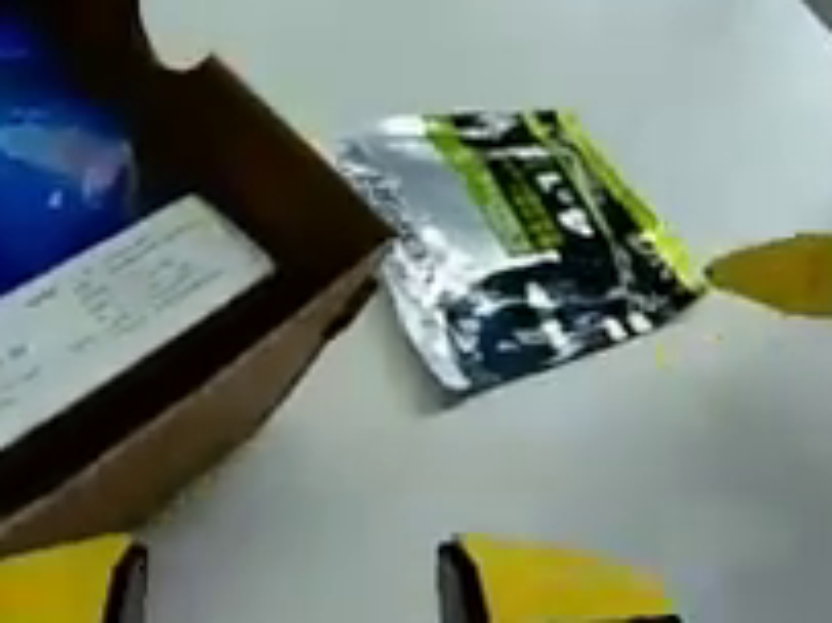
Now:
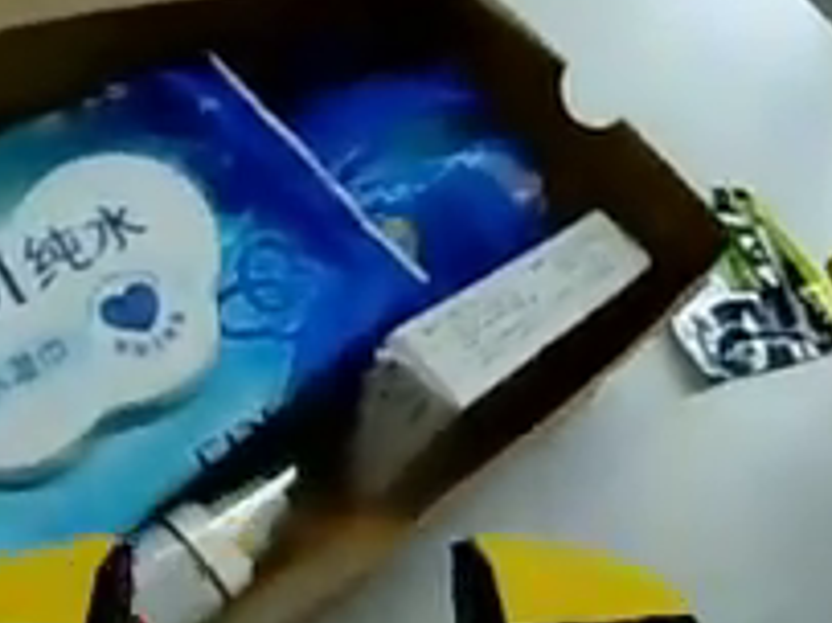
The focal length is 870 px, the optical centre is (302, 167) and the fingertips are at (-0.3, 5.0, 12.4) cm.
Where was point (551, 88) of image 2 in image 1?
[131, 20]
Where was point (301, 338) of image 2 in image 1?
out of view
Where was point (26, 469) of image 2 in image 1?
out of view
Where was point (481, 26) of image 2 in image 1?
out of view
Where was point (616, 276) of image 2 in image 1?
[202, 297]
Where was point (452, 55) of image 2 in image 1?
out of view
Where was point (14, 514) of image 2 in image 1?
out of view
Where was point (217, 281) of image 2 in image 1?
out of view
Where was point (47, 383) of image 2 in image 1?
out of view
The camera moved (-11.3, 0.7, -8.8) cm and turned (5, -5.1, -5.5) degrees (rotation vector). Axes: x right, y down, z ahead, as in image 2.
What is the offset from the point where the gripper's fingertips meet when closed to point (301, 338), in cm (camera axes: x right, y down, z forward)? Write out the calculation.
In image 1: out of view, so can't triangulate
Depth ~ 22.4 cm
Right of the camera = (x - centre x) * depth / focal length = (301 - 302) * 22.4 / 870 = 0.0 cm
Down from the camera = (y - centre y) * depth / focal length = (338 - 167) * 22.4 / 870 = 4.4 cm
Offset = (right, down, depth) - fingertips = (0.0, 4.4, 22.4) - (-0.3, 5.0, 12.4) = (0.3, -0.6, 10.0) cm
Would closing now pinch that exact spot? no
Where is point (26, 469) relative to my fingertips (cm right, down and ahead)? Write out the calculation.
In image 1: out of view, so can't triangulate
Depth ~ 18.4 cm
Right of the camera ~ -6.3 cm
Down from the camera ~ 6.9 cm
Offset = (right, down, depth) - fingertips = (-6.3, 6.9, 18.4) - (-0.3, 5.0, 12.4) = (-6.0, 1.9, 6.0) cm
Would closing now pinch that exact spot? no
